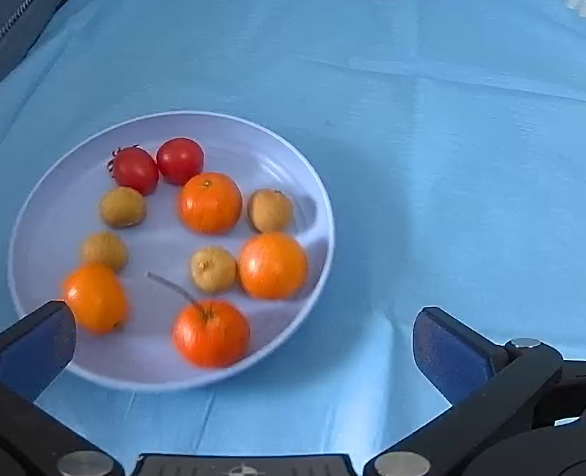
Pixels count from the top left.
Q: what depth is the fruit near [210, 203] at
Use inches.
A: 12.4 in.
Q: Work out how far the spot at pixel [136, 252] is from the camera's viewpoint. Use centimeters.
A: 32.3 cm.
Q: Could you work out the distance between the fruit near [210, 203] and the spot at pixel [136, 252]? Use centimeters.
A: 5.7 cm.
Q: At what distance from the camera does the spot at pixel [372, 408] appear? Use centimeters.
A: 26.9 cm.
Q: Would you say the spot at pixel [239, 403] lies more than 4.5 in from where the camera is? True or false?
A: True.
